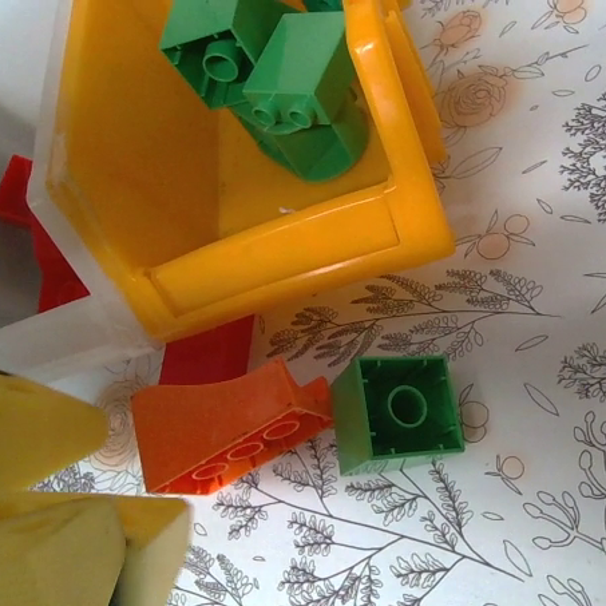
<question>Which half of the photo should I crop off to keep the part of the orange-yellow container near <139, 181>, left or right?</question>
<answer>Right</answer>
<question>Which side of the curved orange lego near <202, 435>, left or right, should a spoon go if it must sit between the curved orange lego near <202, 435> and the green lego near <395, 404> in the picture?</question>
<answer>Right</answer>
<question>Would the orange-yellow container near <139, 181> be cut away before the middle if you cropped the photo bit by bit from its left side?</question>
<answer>Yes</answer>
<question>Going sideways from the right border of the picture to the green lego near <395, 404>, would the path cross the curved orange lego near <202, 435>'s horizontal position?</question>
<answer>No</answer>
